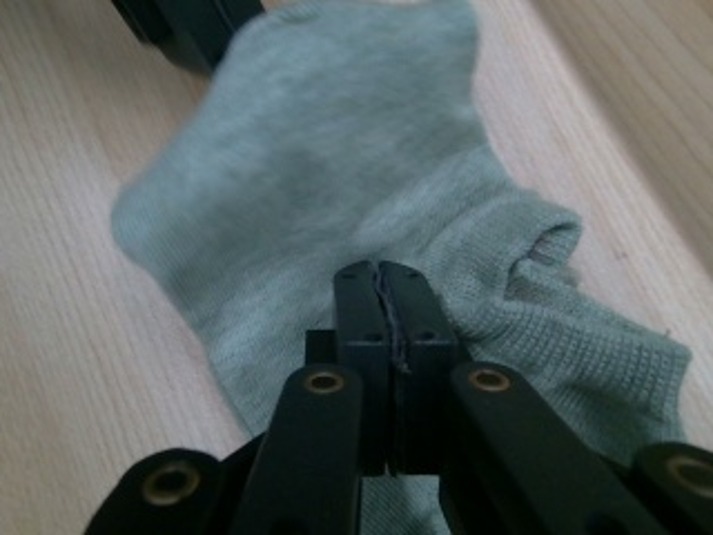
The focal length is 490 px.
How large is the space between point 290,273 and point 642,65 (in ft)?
0.349

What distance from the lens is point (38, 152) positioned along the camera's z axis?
121mm

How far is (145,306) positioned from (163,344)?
0.010m

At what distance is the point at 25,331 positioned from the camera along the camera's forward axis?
113 mm

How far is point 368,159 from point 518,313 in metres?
0.040

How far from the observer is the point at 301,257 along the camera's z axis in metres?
0.091

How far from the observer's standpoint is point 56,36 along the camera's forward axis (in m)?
0.126

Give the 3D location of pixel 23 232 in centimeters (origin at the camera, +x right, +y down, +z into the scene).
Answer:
(-8.4, -0.9, 11.7)

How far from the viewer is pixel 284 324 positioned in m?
0.094

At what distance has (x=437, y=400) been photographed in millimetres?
66

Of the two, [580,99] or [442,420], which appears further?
[580,99]

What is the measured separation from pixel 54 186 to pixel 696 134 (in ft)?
0.531

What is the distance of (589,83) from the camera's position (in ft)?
0.412

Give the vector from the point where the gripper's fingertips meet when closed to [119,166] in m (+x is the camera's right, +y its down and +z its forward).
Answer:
(-0.064, -0.032, 0.008)

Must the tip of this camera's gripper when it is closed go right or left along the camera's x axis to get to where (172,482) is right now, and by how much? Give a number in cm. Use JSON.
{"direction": "left", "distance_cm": 2.3}

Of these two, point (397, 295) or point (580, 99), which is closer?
point (397, 295)

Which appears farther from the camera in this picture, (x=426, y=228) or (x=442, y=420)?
(x=426, y=228)

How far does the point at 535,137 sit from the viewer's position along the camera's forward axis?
0.123 metres

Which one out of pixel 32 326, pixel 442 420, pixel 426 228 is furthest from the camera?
pixel 32 326

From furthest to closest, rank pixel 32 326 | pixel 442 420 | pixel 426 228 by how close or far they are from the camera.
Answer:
pixel 32 326 > pixel 426 228 > pixel 442 420

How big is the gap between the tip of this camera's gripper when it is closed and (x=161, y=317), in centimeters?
5.1

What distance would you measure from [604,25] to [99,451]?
164mm

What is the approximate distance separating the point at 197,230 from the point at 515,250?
2.29 inches

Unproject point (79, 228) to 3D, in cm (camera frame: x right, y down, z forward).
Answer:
(-6.9, -1.0, 11.7)

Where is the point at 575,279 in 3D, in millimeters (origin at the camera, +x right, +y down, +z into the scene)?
(51, 3, 115)

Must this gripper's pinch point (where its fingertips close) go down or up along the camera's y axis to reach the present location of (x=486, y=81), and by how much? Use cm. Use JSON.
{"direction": "up", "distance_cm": 5.4}

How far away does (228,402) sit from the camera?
108mm
